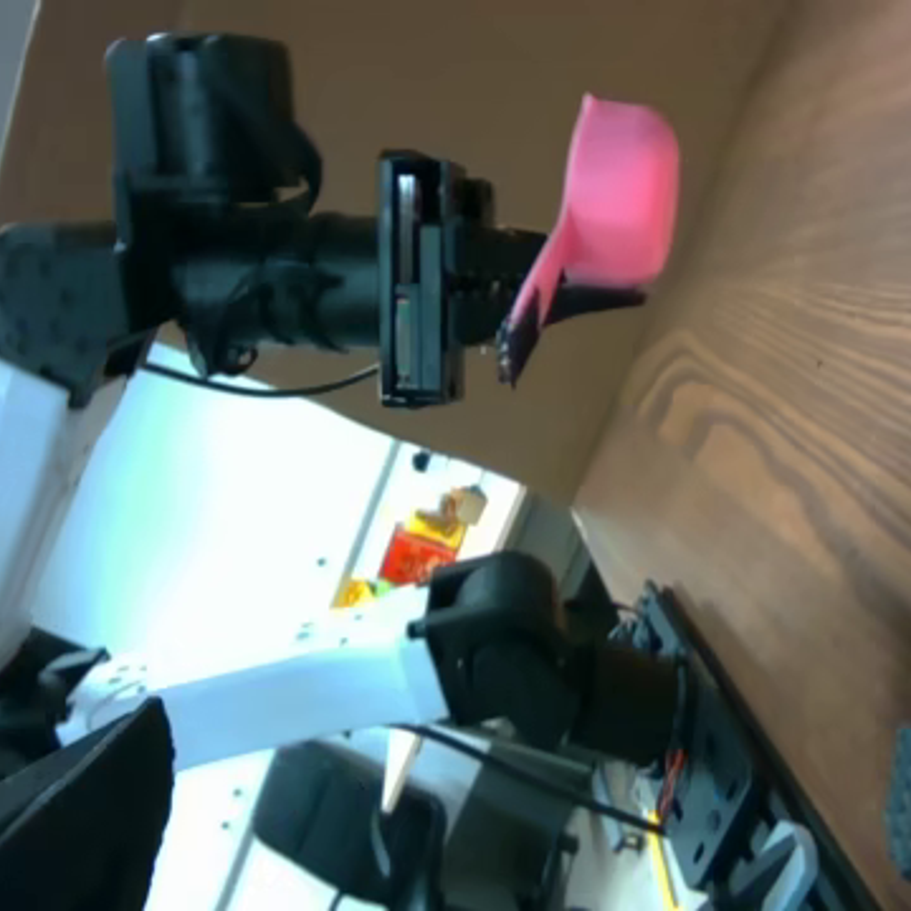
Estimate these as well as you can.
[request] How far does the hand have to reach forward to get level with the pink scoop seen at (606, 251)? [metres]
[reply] 0.233 metres
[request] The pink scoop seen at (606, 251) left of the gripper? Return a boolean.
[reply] false
